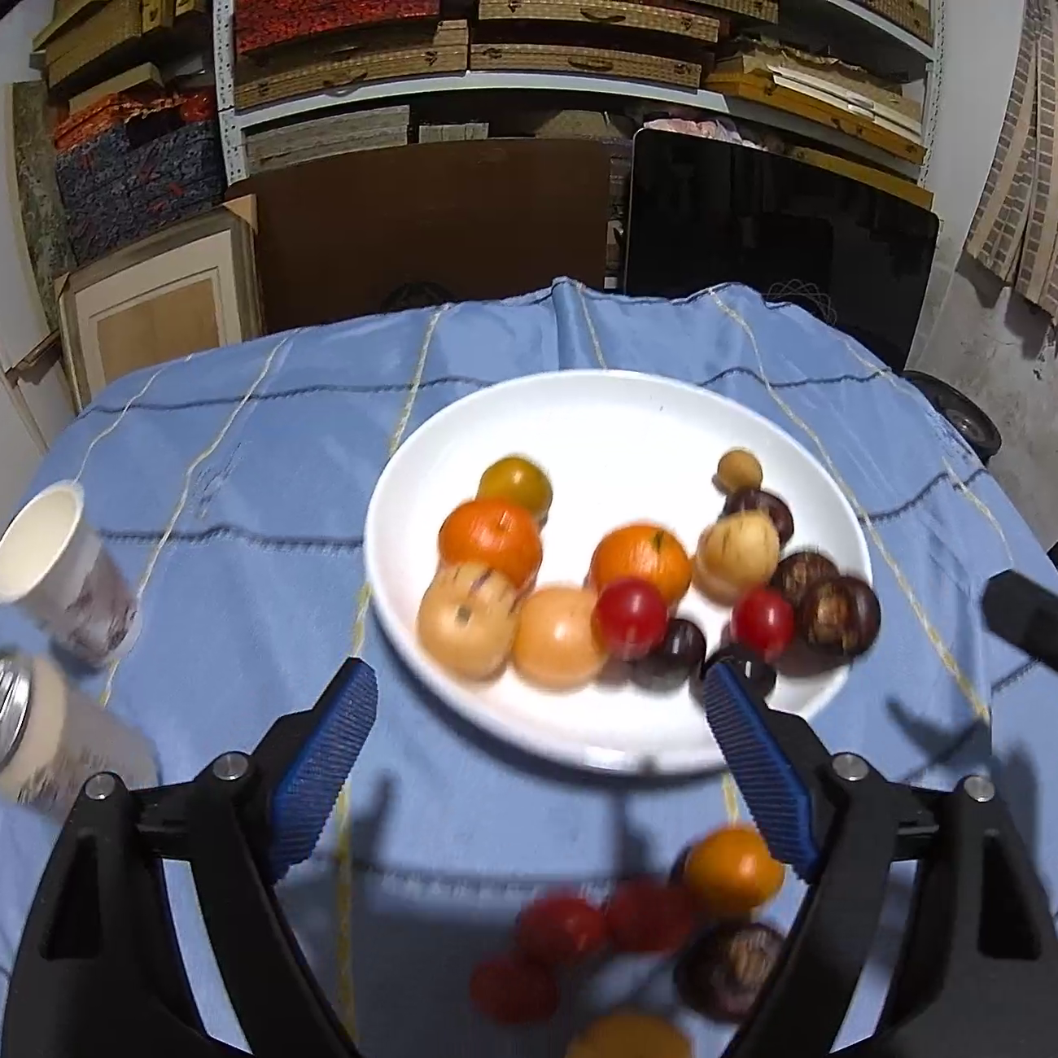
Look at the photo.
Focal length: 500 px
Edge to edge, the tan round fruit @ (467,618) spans 3.7 cm.
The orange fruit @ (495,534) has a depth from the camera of 20.9 cm.
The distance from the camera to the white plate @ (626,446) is 31.4 cm.
